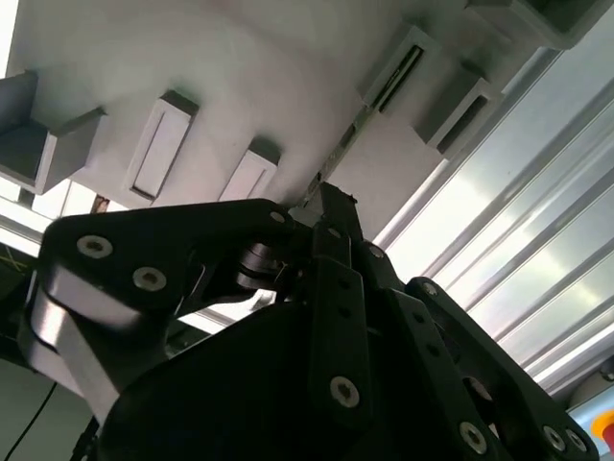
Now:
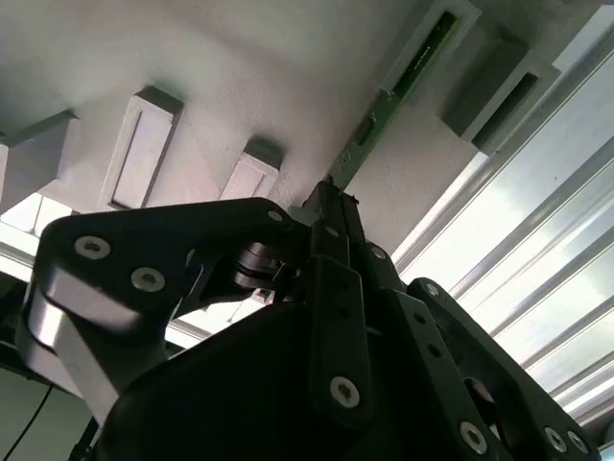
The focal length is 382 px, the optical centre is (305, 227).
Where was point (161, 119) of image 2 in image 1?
[180, 119]
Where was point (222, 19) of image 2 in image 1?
[234, 38]
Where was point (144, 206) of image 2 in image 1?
[159, 193]
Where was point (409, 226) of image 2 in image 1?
[387, 216]
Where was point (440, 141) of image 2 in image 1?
[414, 145]
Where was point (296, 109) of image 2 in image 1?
[294, 115]
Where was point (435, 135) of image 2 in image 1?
[409, 140]
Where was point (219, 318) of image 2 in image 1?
hidden
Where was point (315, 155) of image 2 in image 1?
[308, 153]
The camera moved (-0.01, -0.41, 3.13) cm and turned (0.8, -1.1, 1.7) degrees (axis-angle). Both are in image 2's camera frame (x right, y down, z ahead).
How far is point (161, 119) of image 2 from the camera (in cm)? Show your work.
In image 1: (180, 119)
Lens distortion: small
With the camera's turn undone = (180, 119) rotated by (-0.8, 1.1, -1.7) degrees = (185, 129)
Disparity in x = 185 - 161 = 24 px
Pixels from centre = 185 - 305 = -120 px
Depth = (focal length * move right - pixels from centre * move ahead) / disparity = (382 * (-0.01) - (-120) * 3.13) / 24 = (-3.82 - (-375.6)) / 24 = 371.78 / 24 = 15.5 cm
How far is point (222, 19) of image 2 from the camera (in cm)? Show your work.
In image 1: (234, 38)
Lens distortion: small
With the camera's turn undone = (234, 38) rotated by (-0.8, 1.1, -1.7) degrees = (237, 47)
Disparity in y = 47 - 19 = 28 px
Pixels from centre = 47 - 227 = -180 px
Depth = (focal length * move down - pixels from centre * move ahead) / disparity = (382 * (-0.41) - (-180) * 3.13) / 28 = (-156.62 - (-563.4)) / 28 = 406.78 / 28 = 14.5 cm
